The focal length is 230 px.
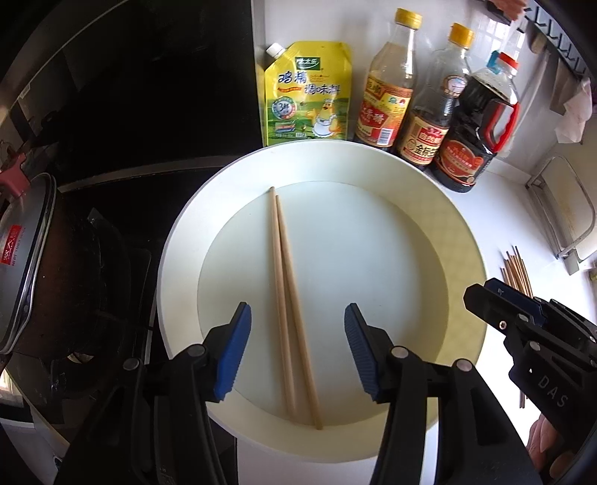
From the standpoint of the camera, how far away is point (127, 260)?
0.635 feet

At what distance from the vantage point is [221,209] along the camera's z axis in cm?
22.4

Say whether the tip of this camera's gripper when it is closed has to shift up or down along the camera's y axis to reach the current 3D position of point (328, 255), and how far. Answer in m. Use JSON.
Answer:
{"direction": "up", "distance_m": 0.029}

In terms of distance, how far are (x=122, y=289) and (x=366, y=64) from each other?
0.414m

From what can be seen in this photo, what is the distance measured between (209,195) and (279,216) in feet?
0.252

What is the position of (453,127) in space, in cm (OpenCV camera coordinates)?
(23.4, -18.4, 24.8)

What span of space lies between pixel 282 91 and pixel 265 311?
29.0cm

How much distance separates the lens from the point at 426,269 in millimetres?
223

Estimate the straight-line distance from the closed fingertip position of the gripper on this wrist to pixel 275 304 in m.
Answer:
0.075

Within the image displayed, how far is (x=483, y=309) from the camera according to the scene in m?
0.102

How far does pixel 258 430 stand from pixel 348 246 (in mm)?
188

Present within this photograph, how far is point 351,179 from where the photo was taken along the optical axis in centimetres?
26.2

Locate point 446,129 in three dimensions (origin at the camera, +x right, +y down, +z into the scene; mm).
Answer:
(214, -174, 244)

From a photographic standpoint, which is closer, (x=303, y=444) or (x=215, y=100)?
(x=303, y=444)

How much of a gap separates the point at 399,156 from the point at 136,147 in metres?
0.432

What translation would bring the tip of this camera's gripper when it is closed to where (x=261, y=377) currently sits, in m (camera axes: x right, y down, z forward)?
(-0.032, 0.074, 0.041)

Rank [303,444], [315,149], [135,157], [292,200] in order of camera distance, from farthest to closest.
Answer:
[135,157], [292,200], [315,149], [303,444]

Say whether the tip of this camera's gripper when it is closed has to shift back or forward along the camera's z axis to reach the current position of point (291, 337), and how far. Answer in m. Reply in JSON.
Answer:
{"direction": "forward", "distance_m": 0.057}

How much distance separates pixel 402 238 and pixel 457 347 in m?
0.134

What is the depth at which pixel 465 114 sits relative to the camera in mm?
220

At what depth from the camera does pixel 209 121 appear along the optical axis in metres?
0.256

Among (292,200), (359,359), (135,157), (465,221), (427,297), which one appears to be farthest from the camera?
(135,157)

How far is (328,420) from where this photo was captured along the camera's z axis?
154 millimetres

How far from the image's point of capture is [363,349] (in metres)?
0.085

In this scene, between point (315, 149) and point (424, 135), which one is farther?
point (424, 135)

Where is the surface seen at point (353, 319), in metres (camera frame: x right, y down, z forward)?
(0.026, 0.033, 0.104)

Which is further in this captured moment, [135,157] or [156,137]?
[135,157]
